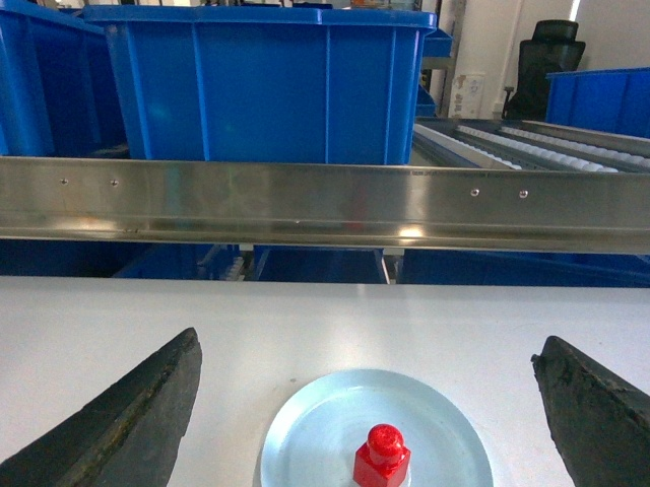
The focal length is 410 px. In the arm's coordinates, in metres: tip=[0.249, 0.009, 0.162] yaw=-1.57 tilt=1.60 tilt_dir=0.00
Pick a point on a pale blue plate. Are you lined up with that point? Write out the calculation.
Pale blue plate: pixel (316, 427)
Going straight down, the gripper lands: below the image
Gap right in the image: about -0.021 m
Gap up in the image: about 0.169 m
Image right, in the arm's axes = (cos(yaw), sin(yaw)) = (cos(-1.57), sin(-1.57)) = (0.001, -1.000)
Image up, in the arm's axes = (-sin(yaw), cos(yaw)) = (1.000, 0.001)
Move = gap right * image right + gap up * image up = -0.021 * (0.001, -1.000) + 0.169 * (1.000, 0.001) = (0.169, 0.021) m
New position = tip + move = (0.249, 0.009) + (0.169, 0.021) = (0.418, 0.030) m
Length of the move = sqrt(0.169^2 + 0.021^2) = 0.170 m
Lined up (within 0.02 m)? 0.170 >= 0.02, so no
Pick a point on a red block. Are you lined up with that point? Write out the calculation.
Red block: pixel (383, 458)
Going straight down, the gripper lands: below the image
Gap right in the image: about 0.030 m
Gap up in the image: about 0.109 m
Image right, in the arm's axes = (cos(yaw), sin(yaw)) = (cos(-1.57), sin(-1.57)) = (0.001, -1.000)
Image up, in the arm's axes = (-sin(yaw), cos(yaw)) = (1.000, 0.001)
Move = gap right * image right + gap up * image up = 0.030 * (0.001, -1.000) + 0.109 * (1.000, 0.001) = (0.109, -0.030) m
New position = tip + move = (0.249, 0.009) + (0.109, -0.030) = (0.358, -0.021) m
Length of the move = sqrt(0.109^2 + (-0.030)^2) = 0.113 m
Lined up (within 0.02 m)? 0.113 >= 0.02, so no
